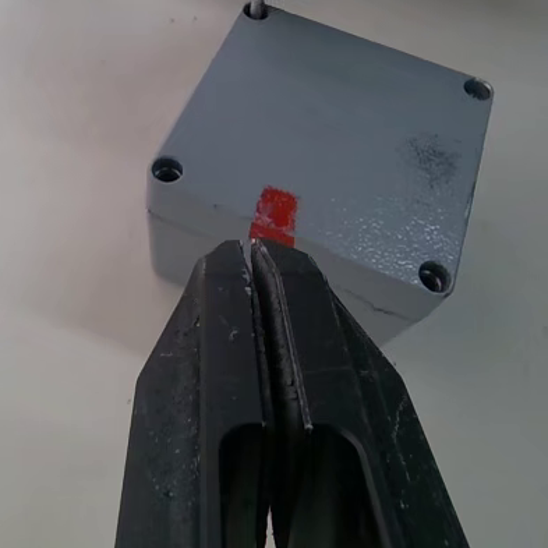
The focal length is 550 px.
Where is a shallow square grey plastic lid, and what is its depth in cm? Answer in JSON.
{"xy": [304, 109], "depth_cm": 14.2}
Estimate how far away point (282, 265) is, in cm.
8.0
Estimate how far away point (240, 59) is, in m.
0.148
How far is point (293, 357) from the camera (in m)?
0.064
